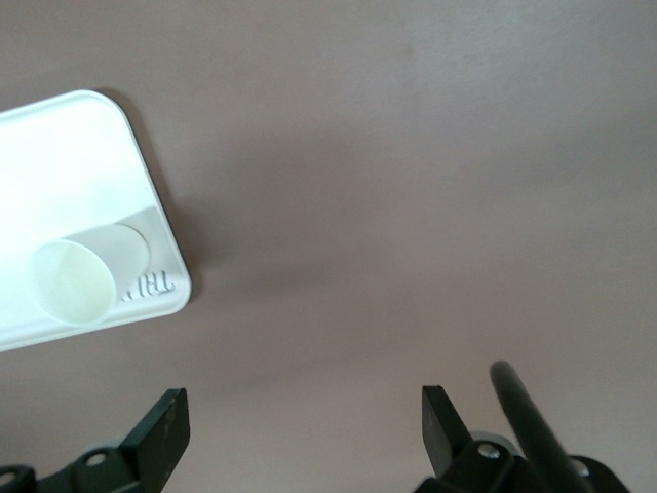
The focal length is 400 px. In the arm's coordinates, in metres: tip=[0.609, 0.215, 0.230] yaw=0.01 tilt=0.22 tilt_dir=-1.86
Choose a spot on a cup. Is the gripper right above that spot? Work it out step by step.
Cup: pixel (80, 272)
Spot straight below the gripper: (332, 232)
Offset right in the picture ≈ -0.229 m
Offset up in the picture ≈ -0.026 m
Picture right, in the arm's axes = (cos(yaw), sin(yaw)) = (cos(0.01), sin(0.01)) = (1.000, 0.010)
Picture up, in the arm's axes = (-sin(yaw), cos(yaw)) = (-0.010, 1.000)
Move = offset right × picture right + offset up × picture up = -0.229 × (1.000, 0.010) + (-0.026) × (-0.010, 1.000) = (-0.229, -0.028) m
Target = tip + move = (0.609, 0.215) + (-0.229, -0.028) = (0.380, 0.187) m
Length of the move = √((-0.229)² + (-0.028)²) = 0.231 m
Lined up (within 0.02 m)? 0.231 ≥ 0.02, so no
